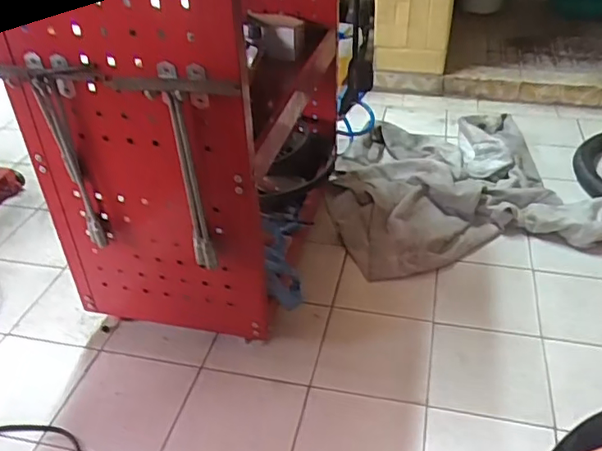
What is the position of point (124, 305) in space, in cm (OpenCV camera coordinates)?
(-32.6, 14.8, 105.4)

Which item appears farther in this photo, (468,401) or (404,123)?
(404,123)

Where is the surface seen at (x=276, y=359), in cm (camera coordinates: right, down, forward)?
(-4.5, 24.8, 105.7)

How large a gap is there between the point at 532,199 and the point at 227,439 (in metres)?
0.911

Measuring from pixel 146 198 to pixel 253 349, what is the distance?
1.193 ft

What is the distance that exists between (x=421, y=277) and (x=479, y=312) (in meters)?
0.148

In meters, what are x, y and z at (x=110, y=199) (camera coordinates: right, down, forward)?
(-0.303, -0.041, 0.908)

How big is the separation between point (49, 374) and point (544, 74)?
1.886 m

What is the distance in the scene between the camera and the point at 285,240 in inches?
44.84

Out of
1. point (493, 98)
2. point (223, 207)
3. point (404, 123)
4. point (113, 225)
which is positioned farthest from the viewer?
point (493, 98)

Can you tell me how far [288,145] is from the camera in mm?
1480

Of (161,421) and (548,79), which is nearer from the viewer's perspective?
(161,421)

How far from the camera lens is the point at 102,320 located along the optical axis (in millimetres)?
1146

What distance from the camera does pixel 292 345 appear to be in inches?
42.64

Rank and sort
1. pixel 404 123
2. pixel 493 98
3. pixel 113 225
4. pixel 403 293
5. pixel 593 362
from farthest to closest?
pixel 493 98, pixel 404 123, pixel 403 293, pixel 593 362, pixel 113 225

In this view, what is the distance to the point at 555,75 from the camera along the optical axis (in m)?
2.068

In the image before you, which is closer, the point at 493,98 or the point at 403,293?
the point at 403,293

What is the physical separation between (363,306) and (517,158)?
68.1 cm

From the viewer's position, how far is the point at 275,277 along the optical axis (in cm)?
99.6

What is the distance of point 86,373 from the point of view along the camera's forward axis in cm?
105.5

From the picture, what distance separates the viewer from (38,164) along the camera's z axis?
904 mm

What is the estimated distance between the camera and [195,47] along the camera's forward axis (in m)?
0.716

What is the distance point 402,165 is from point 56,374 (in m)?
0.983
